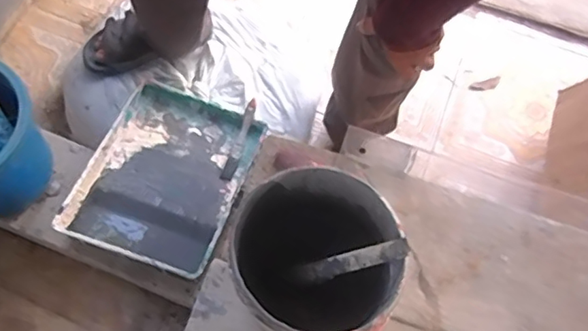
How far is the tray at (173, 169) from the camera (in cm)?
103.9
